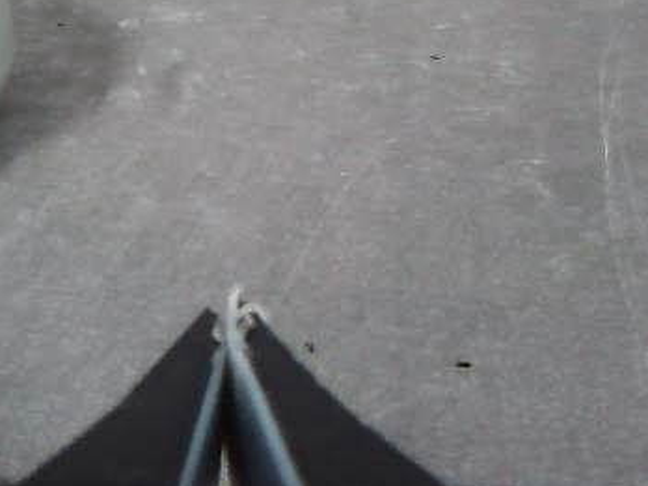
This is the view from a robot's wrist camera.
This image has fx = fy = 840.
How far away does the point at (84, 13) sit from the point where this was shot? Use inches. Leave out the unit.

19.6

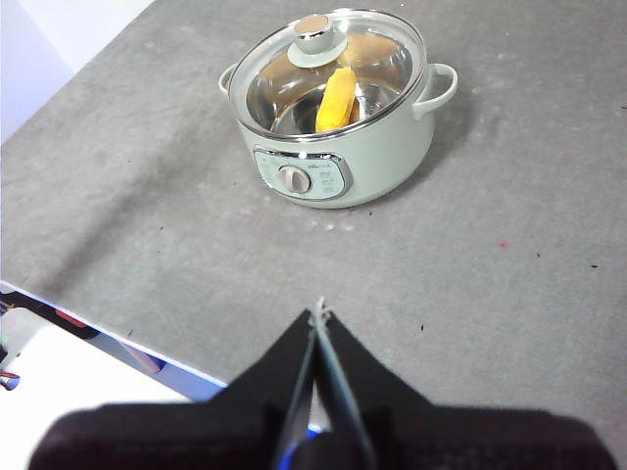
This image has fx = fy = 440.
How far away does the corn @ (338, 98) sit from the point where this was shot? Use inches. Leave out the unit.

20.2

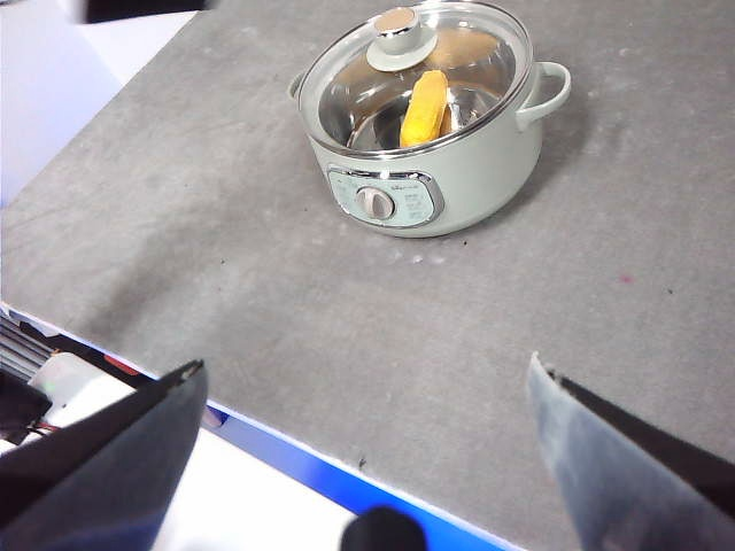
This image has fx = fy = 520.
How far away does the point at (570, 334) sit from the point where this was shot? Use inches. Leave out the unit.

18.2

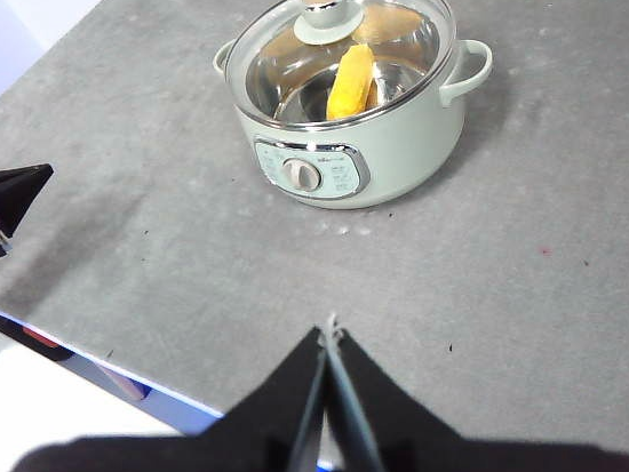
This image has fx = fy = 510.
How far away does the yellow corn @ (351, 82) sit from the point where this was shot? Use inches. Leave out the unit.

20.1

